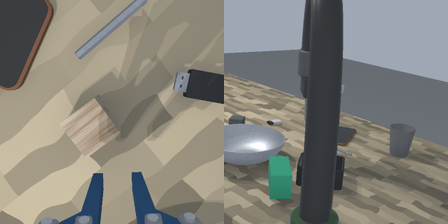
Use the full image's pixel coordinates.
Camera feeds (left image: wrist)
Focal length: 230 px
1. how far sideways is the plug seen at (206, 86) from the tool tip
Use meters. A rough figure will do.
0.06 m to the right
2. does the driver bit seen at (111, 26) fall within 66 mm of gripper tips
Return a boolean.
false
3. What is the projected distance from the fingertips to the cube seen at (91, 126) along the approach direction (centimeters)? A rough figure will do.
roughly 1 cm
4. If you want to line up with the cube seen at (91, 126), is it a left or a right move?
left
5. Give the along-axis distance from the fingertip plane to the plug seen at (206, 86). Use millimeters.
roughly 27 mm
